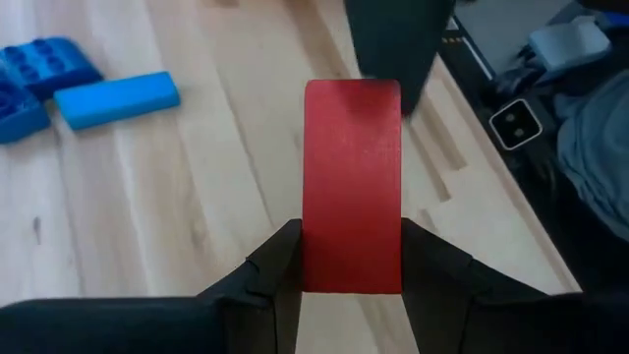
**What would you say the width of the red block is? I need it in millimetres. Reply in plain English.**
It's about 29 millimetres across.

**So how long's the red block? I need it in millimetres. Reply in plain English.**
Estimated 65 millimetres.

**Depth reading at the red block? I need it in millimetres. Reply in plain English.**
Roughly 97 millimetres.

